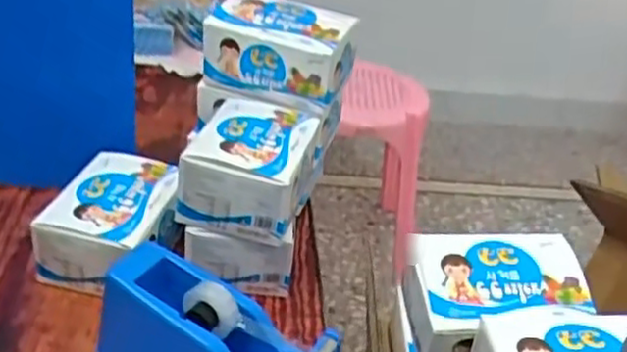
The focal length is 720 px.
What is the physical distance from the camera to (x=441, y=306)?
589mm

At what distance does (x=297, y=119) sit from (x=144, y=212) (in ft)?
0.62

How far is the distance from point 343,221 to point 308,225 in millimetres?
1254

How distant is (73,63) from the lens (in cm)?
76.9

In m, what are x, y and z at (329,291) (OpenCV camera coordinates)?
(0.039, 0.287, 1.777)

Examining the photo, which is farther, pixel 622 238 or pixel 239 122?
pixel 622 238

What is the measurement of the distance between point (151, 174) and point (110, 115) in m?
0.09

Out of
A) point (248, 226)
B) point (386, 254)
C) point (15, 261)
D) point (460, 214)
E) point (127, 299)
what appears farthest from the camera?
point (460, 214)

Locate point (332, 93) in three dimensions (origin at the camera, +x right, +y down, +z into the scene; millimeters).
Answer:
(20, -90, 785)

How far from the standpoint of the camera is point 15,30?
70.6 cm

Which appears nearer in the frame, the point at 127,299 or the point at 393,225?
the point at 127,299

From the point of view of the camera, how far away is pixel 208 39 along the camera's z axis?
79.3cm

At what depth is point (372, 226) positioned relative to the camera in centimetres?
209.2

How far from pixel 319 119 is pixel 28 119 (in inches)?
12.54

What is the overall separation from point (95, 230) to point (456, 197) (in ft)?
5.67

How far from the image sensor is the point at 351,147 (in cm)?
233.0

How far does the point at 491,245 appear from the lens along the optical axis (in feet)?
2.10

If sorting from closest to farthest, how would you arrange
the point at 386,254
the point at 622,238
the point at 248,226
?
the point at 248,226, the point at 622,238, the point at 386,254

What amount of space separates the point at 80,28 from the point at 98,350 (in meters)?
0.34

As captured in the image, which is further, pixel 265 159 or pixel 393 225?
pixel 393 225

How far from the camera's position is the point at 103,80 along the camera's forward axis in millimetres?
784

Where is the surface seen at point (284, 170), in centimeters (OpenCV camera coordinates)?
(-2.7, -0.5, 66.0)

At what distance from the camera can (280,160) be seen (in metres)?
0.69
